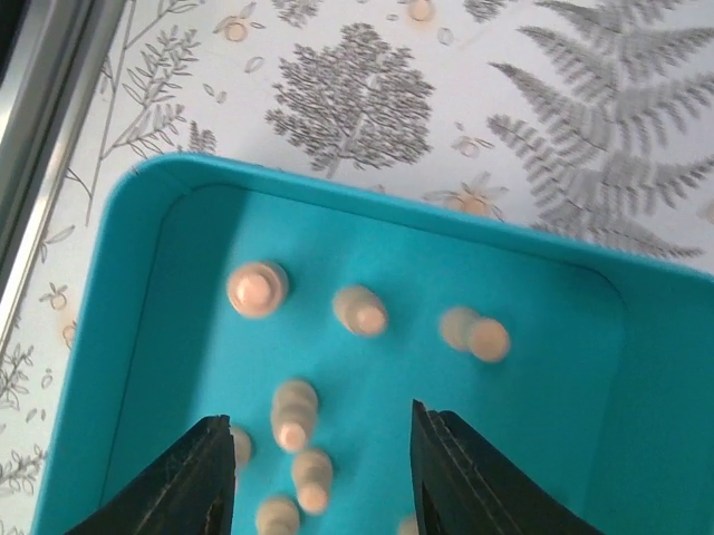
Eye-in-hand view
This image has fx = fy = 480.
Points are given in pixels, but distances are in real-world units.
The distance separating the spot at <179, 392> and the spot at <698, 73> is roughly 9.5 inches.
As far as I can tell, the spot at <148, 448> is 6.9 inches from the camera.
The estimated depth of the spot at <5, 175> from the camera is 6.7 inches.
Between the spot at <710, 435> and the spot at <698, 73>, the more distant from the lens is the spot at <698, 73>.
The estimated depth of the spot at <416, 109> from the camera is 7.4 inches.
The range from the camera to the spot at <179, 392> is 6.9 inches.
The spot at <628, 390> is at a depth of 7.3 inches.
